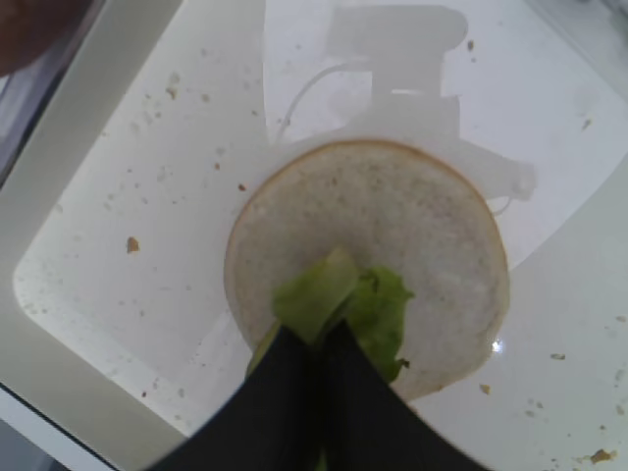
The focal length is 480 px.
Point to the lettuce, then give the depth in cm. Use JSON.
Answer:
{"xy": [342, 303], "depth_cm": 10.9}

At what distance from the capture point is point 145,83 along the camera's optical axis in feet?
0.529

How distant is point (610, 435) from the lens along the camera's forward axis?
0.181 meters

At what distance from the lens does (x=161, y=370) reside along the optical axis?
20.4 cm

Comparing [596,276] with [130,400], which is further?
[130,400]

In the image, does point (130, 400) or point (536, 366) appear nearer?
point (536, 366)

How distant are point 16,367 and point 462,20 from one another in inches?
8.16

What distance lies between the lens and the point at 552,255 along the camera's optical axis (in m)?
0.160

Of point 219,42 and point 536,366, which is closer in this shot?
point 219,42

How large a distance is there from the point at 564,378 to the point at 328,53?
5.57 inches

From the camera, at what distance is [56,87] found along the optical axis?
14.5 centimetres

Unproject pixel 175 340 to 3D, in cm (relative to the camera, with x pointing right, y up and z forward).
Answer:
(-5.8, -4.9, 19.7)

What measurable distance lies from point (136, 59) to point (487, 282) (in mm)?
134

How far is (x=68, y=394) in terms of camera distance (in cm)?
19.8

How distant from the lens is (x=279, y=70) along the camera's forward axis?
6.02 inches

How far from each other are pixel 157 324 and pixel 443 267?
0.117m

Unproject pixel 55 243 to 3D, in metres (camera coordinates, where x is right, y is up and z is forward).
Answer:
(-0.103, -0.009, 0.190)

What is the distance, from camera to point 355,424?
0.238 ft
